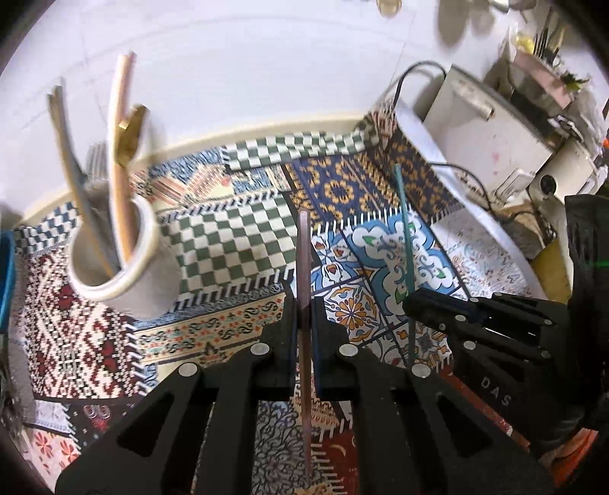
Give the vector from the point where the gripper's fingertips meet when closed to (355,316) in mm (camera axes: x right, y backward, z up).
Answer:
(50, -91, -35)

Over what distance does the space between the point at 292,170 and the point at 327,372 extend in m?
0.282

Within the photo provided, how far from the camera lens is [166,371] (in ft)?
0.536

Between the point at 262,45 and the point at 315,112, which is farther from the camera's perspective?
the point at 315,112

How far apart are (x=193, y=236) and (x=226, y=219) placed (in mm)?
43

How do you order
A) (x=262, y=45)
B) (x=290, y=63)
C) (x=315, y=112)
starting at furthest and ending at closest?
(x=315, y=112) → (x=290, y=63) → (x=262, y=45)

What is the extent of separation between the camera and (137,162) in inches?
9.34

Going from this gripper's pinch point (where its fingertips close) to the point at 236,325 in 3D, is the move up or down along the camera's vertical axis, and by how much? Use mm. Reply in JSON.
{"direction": "down", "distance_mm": 39}

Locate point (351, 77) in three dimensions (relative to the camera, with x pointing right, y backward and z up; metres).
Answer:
(0.070, -0.282, 0.253)

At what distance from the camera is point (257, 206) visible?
0.269 m

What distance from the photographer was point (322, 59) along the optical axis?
241mm

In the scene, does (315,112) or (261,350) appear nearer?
(261,350)

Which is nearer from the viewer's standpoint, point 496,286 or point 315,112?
point 496,286

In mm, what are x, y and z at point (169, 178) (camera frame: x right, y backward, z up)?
(-175, -259, 87)

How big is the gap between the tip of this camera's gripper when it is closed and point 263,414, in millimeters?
121

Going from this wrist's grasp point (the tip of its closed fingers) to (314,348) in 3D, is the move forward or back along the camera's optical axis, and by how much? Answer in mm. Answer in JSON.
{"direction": "back", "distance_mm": 47}

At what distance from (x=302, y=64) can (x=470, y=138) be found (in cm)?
26.5

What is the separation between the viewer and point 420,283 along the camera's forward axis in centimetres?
24.9

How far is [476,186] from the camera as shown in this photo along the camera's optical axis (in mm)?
295

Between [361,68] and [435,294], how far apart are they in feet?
1.068

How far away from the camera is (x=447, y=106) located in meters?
0.279

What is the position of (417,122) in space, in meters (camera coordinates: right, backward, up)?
(0.170, -0.291, 0.187)

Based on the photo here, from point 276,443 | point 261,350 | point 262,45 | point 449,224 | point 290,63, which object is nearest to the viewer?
point 261,350

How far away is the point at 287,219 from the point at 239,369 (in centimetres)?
20.9

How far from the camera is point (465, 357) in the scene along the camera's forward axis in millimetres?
86

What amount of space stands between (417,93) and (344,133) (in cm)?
18.5

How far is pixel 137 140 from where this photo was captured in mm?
129
